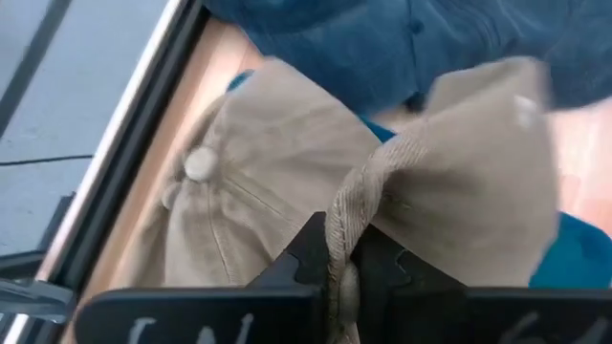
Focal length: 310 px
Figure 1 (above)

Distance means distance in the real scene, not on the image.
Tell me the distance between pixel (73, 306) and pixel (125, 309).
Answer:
263 mm.
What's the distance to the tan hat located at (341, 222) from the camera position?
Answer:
78 mm.
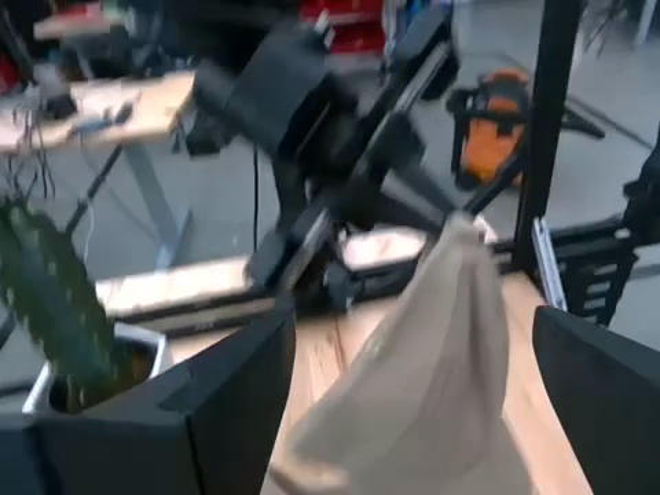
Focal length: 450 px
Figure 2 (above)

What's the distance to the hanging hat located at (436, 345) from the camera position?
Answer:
206 mm.
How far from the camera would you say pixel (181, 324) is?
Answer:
744 mm.
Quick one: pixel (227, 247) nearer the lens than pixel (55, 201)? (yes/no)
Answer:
Yes.
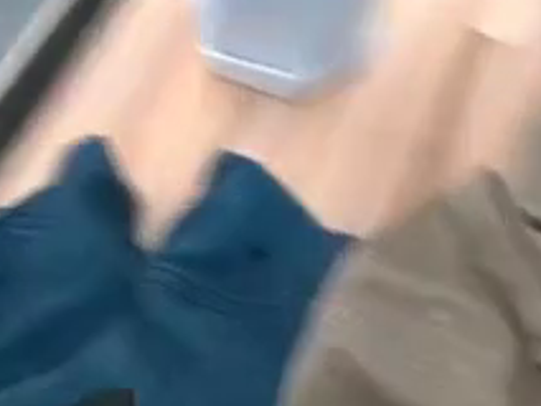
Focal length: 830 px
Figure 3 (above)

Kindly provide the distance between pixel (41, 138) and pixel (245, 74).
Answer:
142 mm.
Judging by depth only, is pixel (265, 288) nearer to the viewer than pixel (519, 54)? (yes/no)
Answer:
Yes.
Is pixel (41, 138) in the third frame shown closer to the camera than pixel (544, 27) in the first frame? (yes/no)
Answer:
No.
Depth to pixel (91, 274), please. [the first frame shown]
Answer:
245 mm.
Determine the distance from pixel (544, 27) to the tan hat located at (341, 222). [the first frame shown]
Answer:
229 mm.
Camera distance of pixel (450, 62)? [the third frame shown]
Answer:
589 mm.
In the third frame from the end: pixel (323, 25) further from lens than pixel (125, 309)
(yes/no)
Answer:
Yes.
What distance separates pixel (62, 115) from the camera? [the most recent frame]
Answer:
567 mm.
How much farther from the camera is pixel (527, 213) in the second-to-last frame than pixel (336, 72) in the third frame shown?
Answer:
101 mm.
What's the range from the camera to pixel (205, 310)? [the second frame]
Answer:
763 mm.
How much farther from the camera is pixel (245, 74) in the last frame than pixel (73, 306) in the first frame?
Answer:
338 mm.
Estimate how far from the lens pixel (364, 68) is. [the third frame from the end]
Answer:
226 mm.
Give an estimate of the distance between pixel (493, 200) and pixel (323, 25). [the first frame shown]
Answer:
185 mm.
